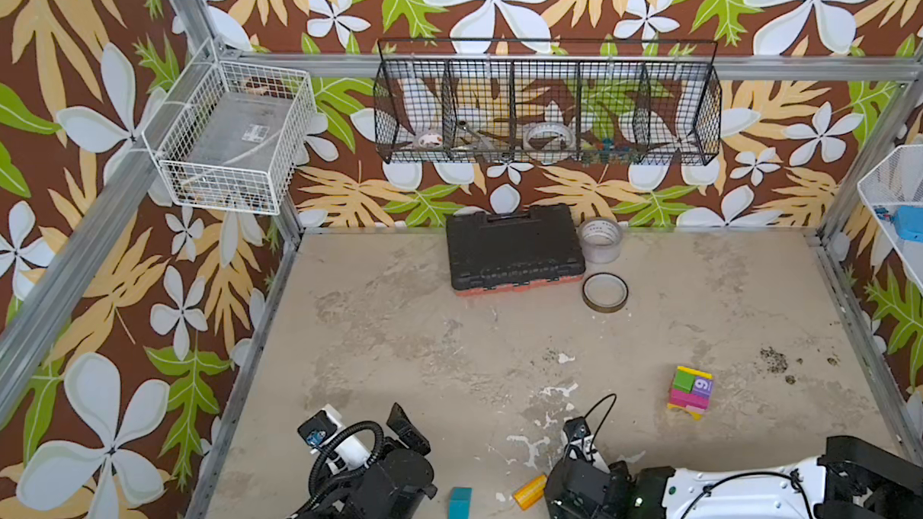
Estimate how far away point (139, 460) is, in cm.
77.5
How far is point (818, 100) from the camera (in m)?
1.020
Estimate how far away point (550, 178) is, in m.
1.160
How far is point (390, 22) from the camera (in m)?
0.906
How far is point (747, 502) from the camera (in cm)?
52.3
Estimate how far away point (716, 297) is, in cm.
112.0
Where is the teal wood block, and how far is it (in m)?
(460, 504), 0.862 m
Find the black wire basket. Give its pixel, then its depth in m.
(449, 100), 0.984 m
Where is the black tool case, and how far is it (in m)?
(485, 251), 1.139 m
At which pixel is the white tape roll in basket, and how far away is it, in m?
(546, 136), 1.007 m
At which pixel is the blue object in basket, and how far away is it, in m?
(918, 224), 0.871 m
